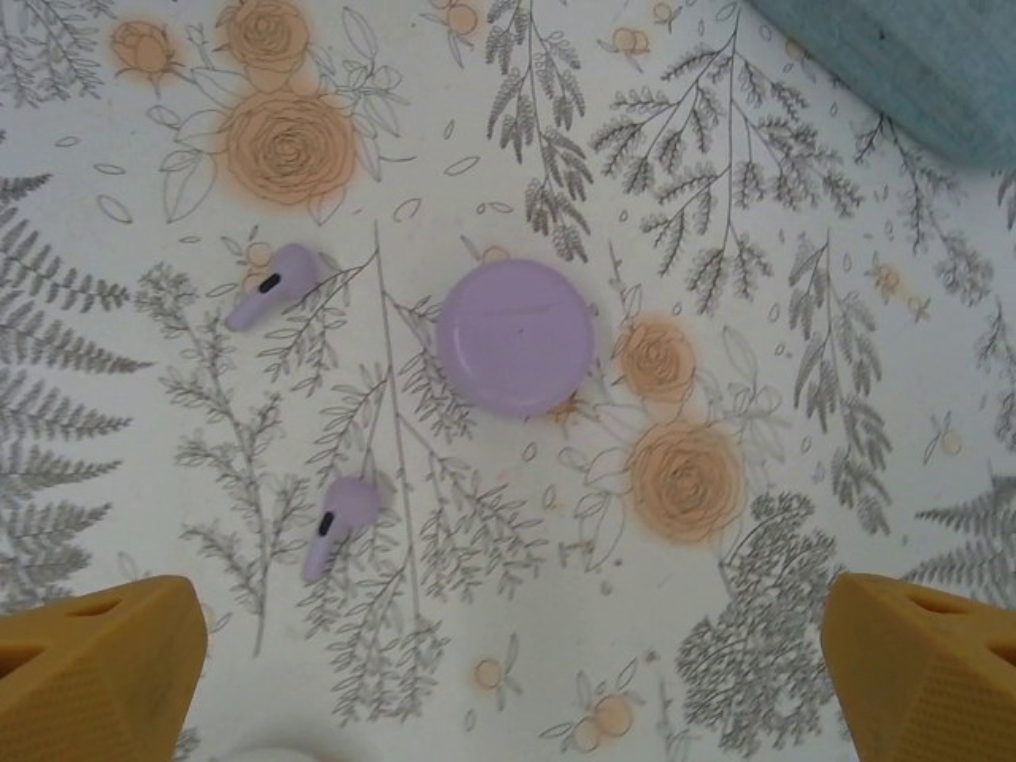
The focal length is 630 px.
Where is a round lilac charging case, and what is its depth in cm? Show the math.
Pixel: (513, 321)
Endpoints: (515, 259), (515, 415)
Apparent span = 415 - 259 = 156 px
Physical span ~ 4.8 cm
Distance from the camera = focal length * physical span / apparent span = 630 * 4.8 / 156 = 19.4 cm
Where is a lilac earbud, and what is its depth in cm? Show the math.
Pixel: (294, 277)
Endpoints: (235, 329), (311, 253)
Apparent span = sqrt((311 - 235)**2 + (329 - 253)**2) = 107 px
Physical span ~ 3.3 cm
Distance from the camera = focal length * physical span / apparent span = 630 * 3.3 / 107 = 19.4 cm
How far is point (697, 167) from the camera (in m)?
0.23
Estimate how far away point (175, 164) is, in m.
0.20
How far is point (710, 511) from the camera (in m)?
0.21
